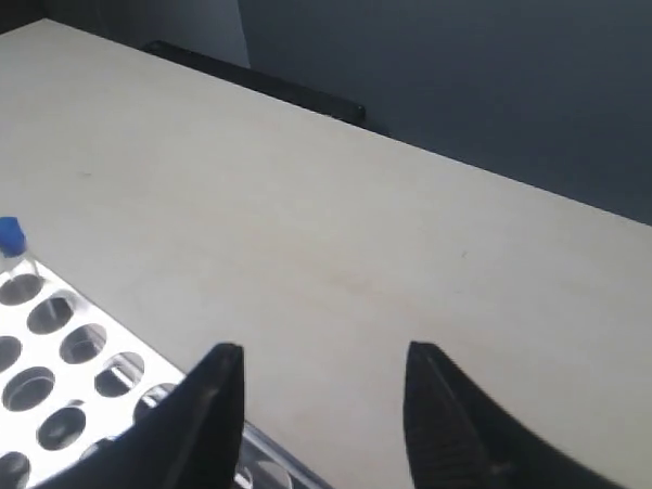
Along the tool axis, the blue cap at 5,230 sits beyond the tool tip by 119 millimetres.
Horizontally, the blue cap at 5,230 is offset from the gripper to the left.
